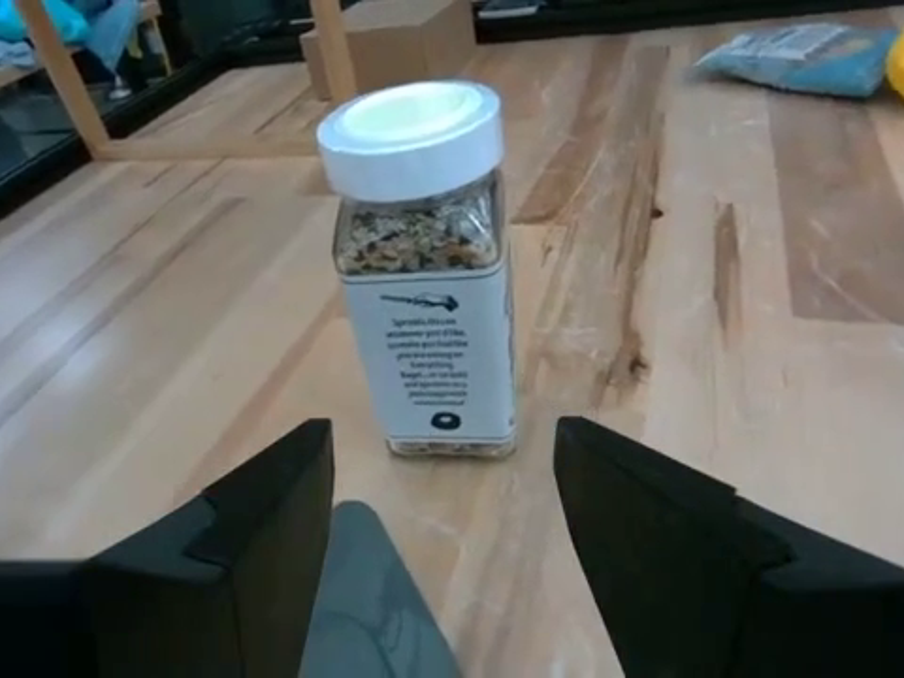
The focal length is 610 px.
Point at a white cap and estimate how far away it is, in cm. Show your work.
Position in the image: (413, 138)
Edges: (323, 157), (499, 125)
Size in the image = sqrt((499 - 323)^2 + (157 - 125)^2) = 179 px
Real size ≈ 4.1 cm
Depth = focal length * real size / size in the image = 610 * 4.1 / 179 = 14.0 cm
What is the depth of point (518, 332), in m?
0.246
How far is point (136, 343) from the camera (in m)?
0.295
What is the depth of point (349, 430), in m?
0.224
